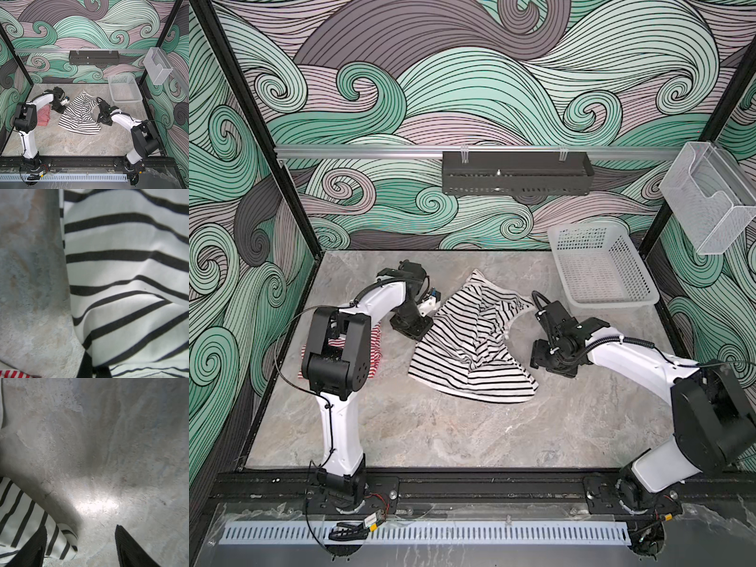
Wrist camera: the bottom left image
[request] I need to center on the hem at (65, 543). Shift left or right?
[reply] Left!
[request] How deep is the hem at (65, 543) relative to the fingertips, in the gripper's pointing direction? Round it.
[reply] The hem at (65, 543) is 2 centimeters ahead.
